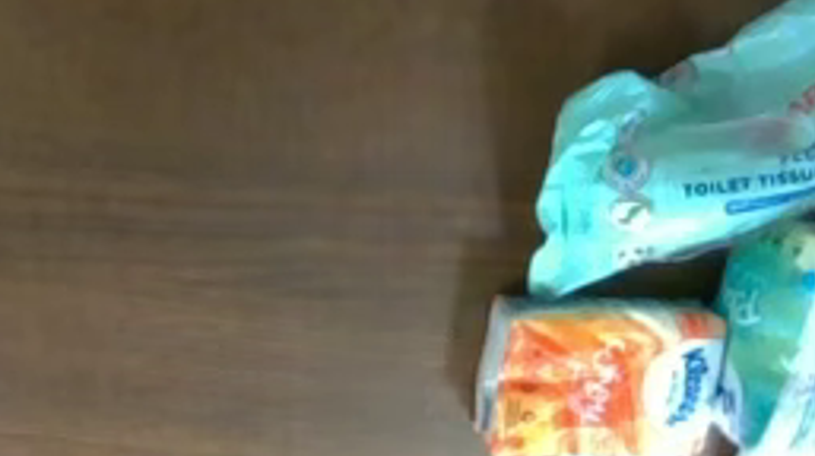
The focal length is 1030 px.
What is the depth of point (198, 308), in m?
0.341
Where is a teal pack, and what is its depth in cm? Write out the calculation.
Location: (711, 150)
Endpoints: (677, 68), (751, 229)
Apparent span = √((751 - 677)² + (229 - 68)²) = 177 px
Actual span ≈ 5.5 cm
Depth = focal length × actual span / apparent span = 1030 × 5.5 / 177 = 32.0 cm
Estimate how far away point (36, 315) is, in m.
0.335
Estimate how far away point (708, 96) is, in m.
0.319
